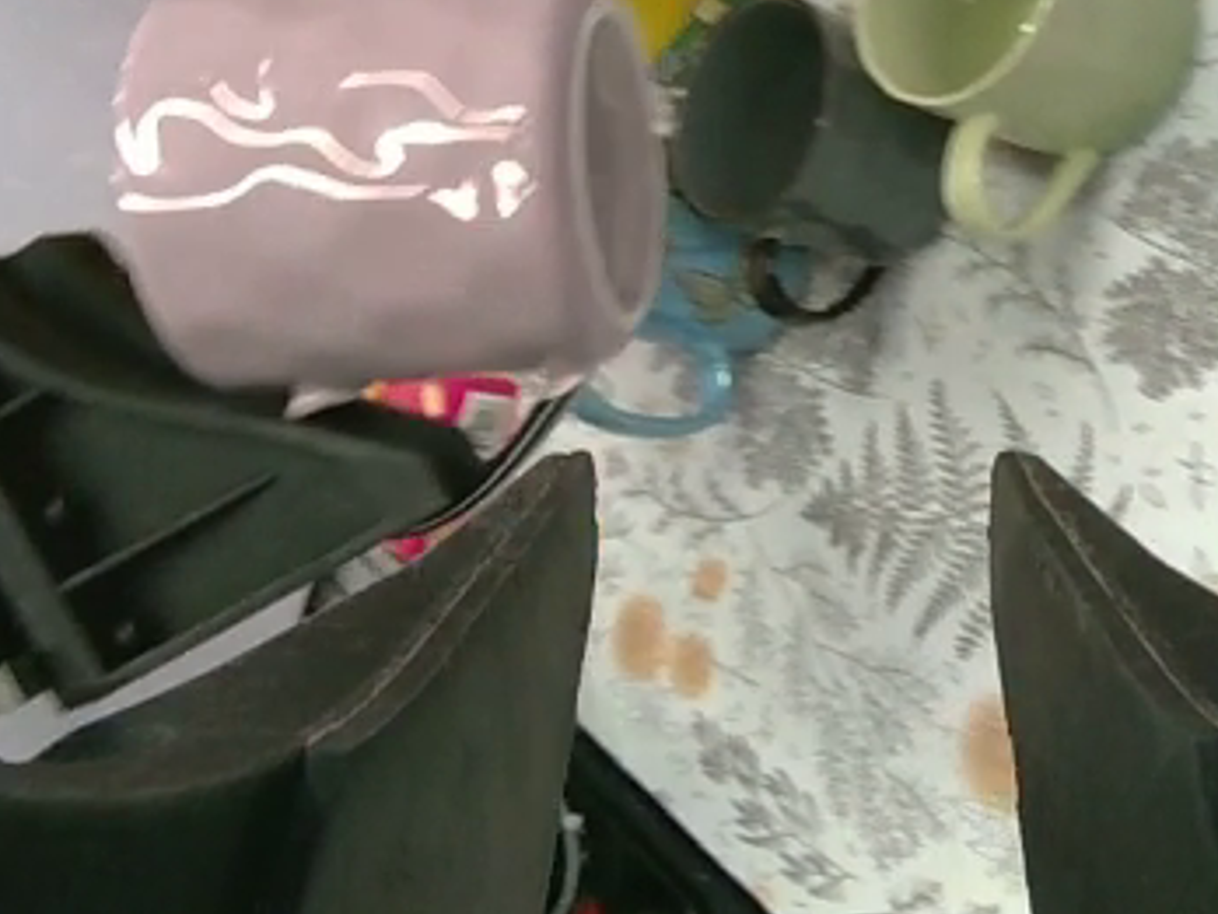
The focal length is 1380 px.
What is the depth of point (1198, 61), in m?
0.478
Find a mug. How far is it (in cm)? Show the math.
Pixel: (379, 166)
Edge pixels: (115, 188), (660, 161)
Apparent size = sqrt((660 - 115)**2 + (188 - 161)**2) = 546 px
Real size ~ 10.4 cm
Distance from the camera = focal length * real size / apparent size = 1380 * 10.4 / 546 = 26.3 cm
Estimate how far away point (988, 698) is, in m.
0.495
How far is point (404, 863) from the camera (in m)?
0.079
